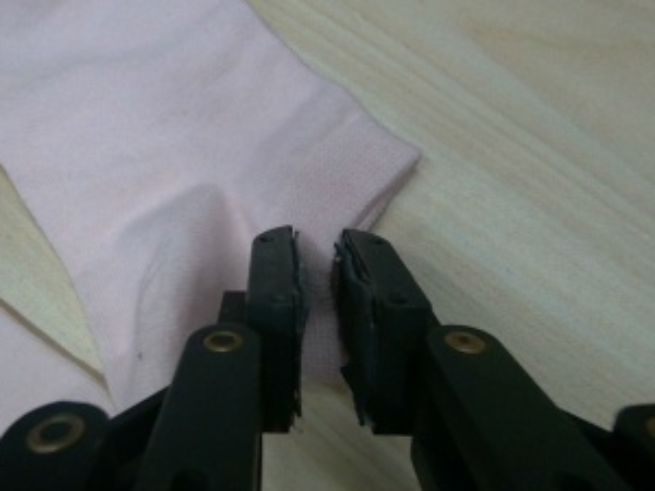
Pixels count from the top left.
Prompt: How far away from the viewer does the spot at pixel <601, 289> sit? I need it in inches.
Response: 4.5in.

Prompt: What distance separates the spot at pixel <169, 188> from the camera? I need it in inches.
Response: 4.4in.

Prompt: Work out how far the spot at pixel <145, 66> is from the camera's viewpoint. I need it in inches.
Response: 5.1in.

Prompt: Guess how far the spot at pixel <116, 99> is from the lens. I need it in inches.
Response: 5.0in.

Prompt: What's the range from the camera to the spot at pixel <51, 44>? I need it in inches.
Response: 5.3in.

